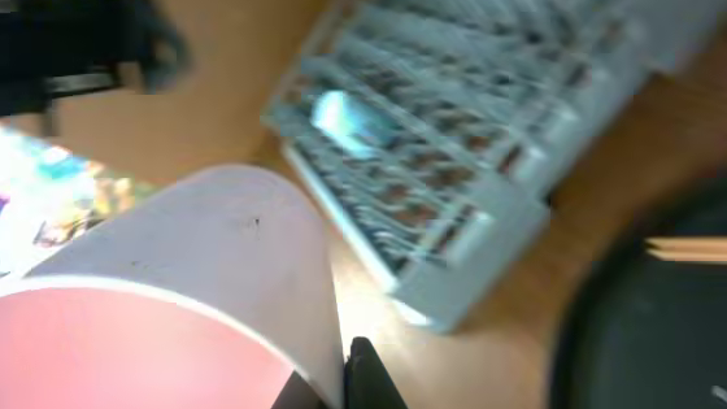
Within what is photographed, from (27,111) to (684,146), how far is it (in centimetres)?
47.1

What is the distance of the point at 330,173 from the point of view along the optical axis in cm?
66.9

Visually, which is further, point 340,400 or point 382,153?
point 382,153

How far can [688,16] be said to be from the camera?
1.179 feet

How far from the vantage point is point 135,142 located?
0.85 metres

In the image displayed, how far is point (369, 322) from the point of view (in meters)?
0.52

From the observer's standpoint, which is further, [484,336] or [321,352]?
[484,336]

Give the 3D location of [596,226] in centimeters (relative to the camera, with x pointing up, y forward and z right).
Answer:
(-1.9, 37.6, 20.1)

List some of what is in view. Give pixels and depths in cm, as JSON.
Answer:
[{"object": "cup wall", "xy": [175, 296], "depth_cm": 5.9}]

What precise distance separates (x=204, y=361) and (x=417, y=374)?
0.37 metres

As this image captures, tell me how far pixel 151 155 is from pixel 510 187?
2.559 feet

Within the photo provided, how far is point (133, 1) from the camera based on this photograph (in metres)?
0.25

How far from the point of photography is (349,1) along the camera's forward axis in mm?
704

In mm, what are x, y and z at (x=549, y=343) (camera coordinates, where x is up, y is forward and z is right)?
(-118, 368, 158)

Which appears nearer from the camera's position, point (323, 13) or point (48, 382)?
point (48, 382)

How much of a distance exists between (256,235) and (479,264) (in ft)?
1.14

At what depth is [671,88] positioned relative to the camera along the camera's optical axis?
0.38 m

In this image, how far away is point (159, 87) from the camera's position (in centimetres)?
25.9
